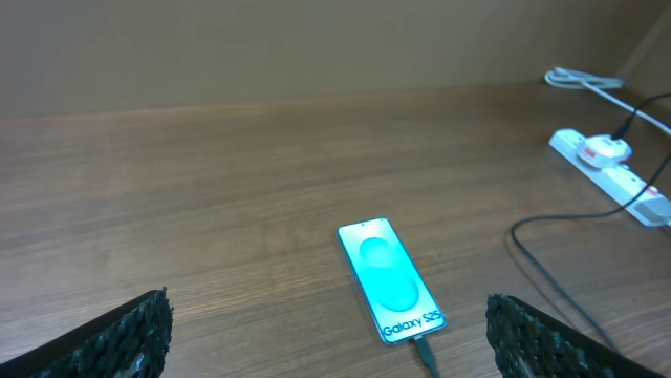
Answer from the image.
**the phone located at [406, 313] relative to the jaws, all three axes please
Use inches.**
Right: 3 inches / down: 8 inches / forward: 7 inches.

